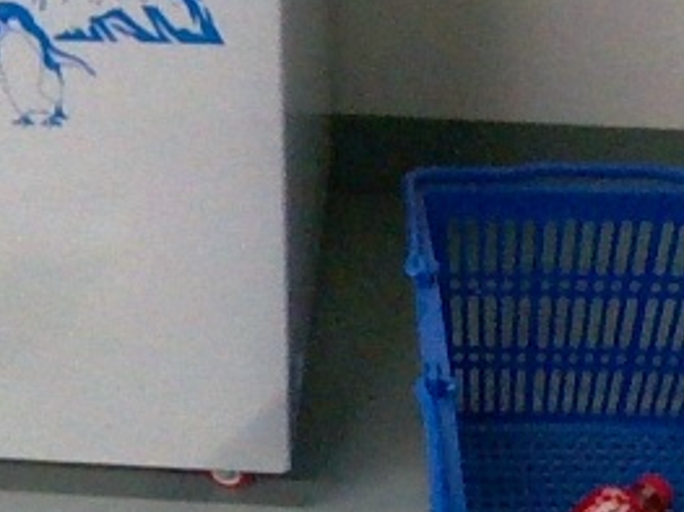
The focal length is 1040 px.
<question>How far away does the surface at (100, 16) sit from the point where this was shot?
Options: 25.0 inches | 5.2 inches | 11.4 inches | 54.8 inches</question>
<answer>25.0 inches</answer>
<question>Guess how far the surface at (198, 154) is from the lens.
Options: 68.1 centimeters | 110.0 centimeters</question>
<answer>68.1 centimeters</answer>
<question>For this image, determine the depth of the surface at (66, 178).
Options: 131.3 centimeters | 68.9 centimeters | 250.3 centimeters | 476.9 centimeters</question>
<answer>68.9 centimeters</answer>
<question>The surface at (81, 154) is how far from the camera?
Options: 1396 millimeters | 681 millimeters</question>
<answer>681 millimeters</answer>
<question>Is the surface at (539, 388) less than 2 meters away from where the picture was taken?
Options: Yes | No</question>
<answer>Yes</answer>
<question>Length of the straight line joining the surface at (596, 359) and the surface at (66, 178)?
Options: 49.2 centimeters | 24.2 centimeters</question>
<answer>49.2 centimeters</answer>
